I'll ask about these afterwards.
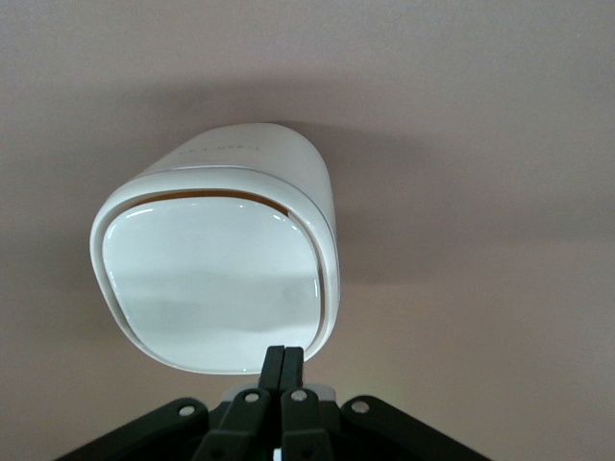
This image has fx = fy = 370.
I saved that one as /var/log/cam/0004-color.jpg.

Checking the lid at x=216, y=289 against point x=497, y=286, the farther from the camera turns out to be point x=497, y=286.
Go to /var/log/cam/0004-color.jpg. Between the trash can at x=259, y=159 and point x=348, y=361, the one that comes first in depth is the trash can at x=259, y=159.
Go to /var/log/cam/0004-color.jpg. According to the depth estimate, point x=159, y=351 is 224 mm from the camera.
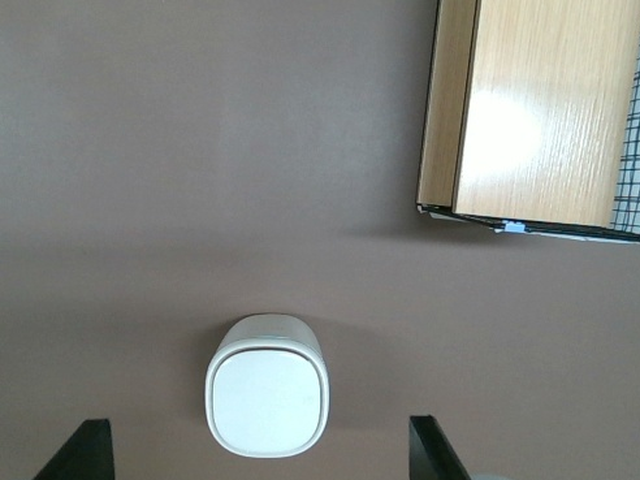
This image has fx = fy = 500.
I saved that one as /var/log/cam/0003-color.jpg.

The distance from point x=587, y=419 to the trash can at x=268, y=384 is 467 mm.
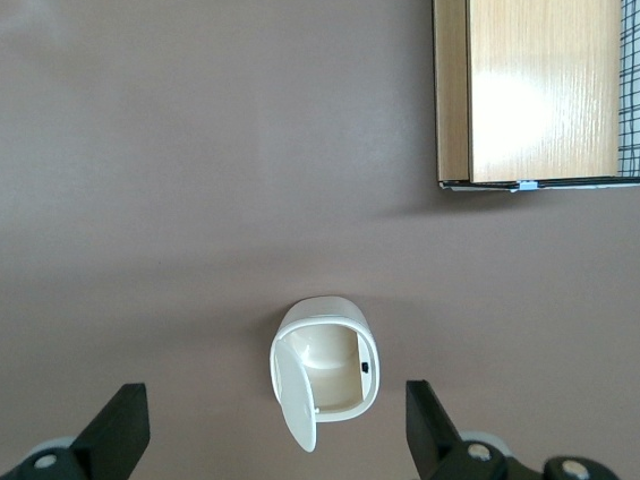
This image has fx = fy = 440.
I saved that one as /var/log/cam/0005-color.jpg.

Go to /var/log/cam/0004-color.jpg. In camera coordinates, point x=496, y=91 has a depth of 269 mm.
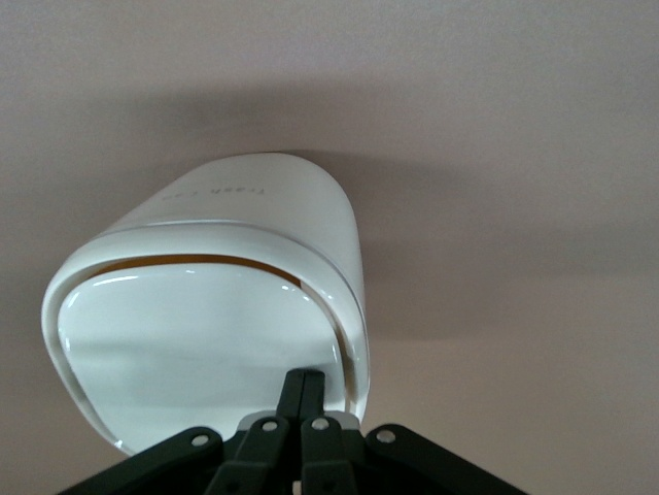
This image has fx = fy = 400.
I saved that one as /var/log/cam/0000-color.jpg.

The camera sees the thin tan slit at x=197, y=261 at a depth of 135 mm.
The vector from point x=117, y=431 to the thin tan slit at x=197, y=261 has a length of 103 mm.
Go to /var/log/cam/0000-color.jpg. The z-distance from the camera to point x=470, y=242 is 277 mm.
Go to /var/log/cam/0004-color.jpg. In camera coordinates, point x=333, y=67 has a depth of 267 mm.
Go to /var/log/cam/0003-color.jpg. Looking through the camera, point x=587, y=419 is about 704 mm away.
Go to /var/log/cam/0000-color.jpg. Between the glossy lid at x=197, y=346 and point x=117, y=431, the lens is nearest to the glossy lid at x=197, y=346.
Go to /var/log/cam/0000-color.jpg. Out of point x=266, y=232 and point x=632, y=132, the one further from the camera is point x=632, y=132.
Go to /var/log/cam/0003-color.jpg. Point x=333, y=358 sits 674 mm from the camera.
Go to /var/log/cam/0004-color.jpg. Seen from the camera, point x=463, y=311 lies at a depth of 371 mm.
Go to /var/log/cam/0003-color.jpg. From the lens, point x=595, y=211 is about 510 mm away.
